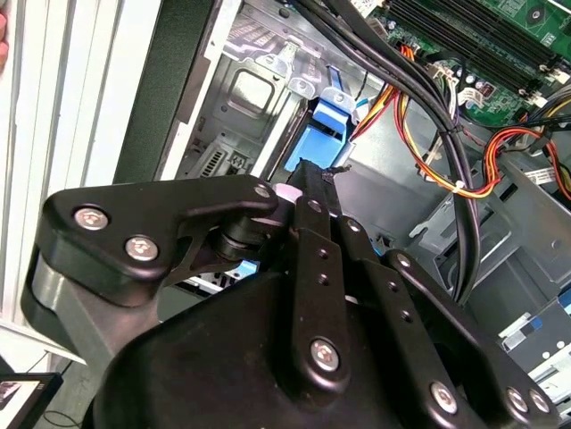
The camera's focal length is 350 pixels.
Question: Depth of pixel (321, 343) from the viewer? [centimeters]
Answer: 7 cm

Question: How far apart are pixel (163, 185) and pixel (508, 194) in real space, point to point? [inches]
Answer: 11 in

